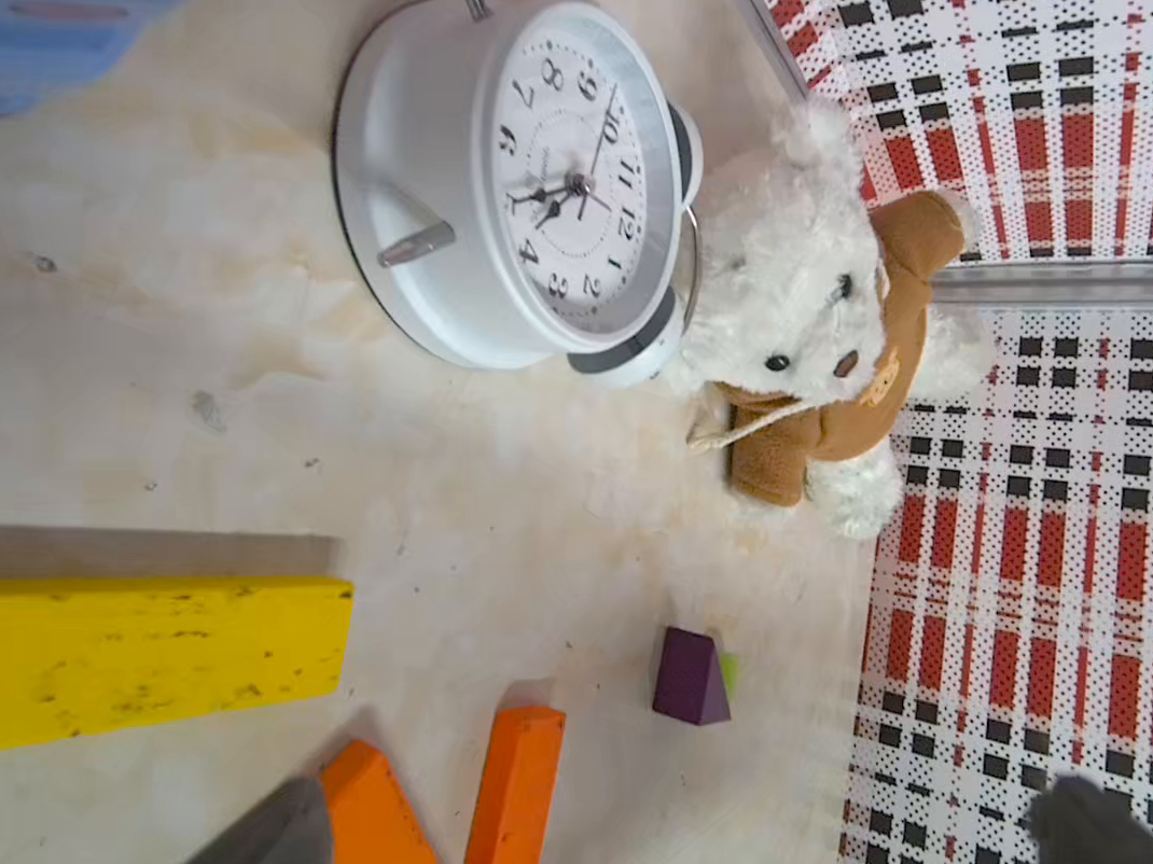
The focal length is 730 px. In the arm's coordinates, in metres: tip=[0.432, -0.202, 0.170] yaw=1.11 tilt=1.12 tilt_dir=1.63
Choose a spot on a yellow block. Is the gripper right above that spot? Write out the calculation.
Yellow block: pixel (26, 664)
Going straight down, the gripper lands at: (140, 648)
Offset right in the picture ≈ -0.019 m
Offset up in the picture ≈ 0.003 m
Picture right, in the arm's axes = (cos(yaw), sin(yaw)) = (cos(1.11), sin(1.11)) = (0.445, 0.896)
Picture up, in the arm's axes = (-sin(yaw), cos(yaw)) = (-0.896, 0.445)
Move = offset right · picture right + offset up · picture up = -0.019 · (0.445, 0.896) + 0.003 · (-0.896, 0.445) = (-0.011, -0.016) m
New position = tip + move = (0.432, -0.202) + (-0.011, -0.016) = (0.421, -0.218) m
Length of the move = √((-0.011)² + (-0.016)²) = 0.019 m
Lined up (within 0.02 m)? 0.019 < 0.02, so yes
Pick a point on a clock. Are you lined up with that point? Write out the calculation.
Clock: pixel (486, 152)
Going straight down, the gripper lands at: (140, 648)
Offset right in the picture ≈ 0.059 m
Offset up in the picture ≈ 0.113 m
Picture right, in the arm's axes = (cos(yaw), sin(yaw)) = (cos(1.11), sin(1.11)) = (0.445, 0.896)
Picture up, in the arm's axes = (-sin(yaw), cos(yaw)) = (-0.896, 0.445)
Move = offset right · picture right + offset up · picture up = 0.059 · (0.445, 0.896) + 0.113 · (-0.896, 0.445) = (-0.075, 0.103) m
New position = tip + move = (0.432, -0.202) + (-0.075, 0.103) = (0.357, -0.099) m
Length of the move = √((-0.075)² + 0.103²) = 0.127 m
Lined up (within 0.02 m)? 0.127 ≥ 0.02, so no
